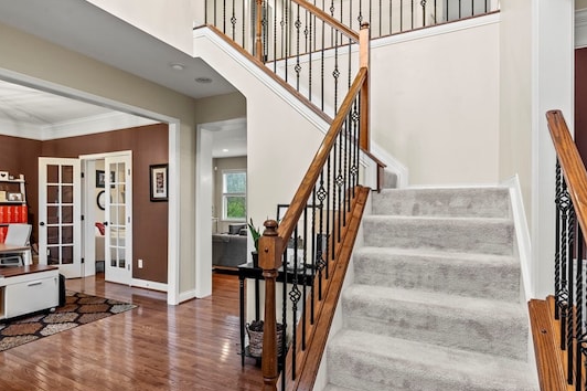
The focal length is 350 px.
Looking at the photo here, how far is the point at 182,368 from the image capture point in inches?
109

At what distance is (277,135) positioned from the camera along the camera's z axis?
3119mm

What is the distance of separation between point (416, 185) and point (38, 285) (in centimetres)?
441

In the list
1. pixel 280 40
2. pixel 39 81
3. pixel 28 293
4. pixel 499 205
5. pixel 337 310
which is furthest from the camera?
pixel 280 40

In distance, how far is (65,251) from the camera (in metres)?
5.93

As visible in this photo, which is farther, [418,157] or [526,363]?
[418,157]

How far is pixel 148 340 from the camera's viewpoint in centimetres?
332

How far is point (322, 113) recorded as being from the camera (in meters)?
2.91

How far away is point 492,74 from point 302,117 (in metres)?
1.65

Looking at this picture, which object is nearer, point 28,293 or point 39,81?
point 39,81

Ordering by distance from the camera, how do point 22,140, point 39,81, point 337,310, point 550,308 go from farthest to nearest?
point 22,140
point 39,81
point 337,310
point 550,308

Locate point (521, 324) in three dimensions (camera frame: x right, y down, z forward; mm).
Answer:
(1052, 596, 1654)

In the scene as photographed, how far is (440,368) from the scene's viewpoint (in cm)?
159

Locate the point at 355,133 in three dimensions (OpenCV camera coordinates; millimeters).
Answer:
(440, -443, 2512)

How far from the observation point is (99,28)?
9.44 feet

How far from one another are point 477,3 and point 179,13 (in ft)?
13.4

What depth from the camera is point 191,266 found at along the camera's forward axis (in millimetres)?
4918

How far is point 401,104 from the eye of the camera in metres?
3.47

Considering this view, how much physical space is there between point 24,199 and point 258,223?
18.9 feet

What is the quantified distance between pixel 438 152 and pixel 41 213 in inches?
244

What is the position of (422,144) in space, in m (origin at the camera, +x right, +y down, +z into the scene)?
(1.22, -0.49, 3.39)

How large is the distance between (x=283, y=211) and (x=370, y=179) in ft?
2.57

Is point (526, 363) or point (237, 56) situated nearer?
point (526, 363)
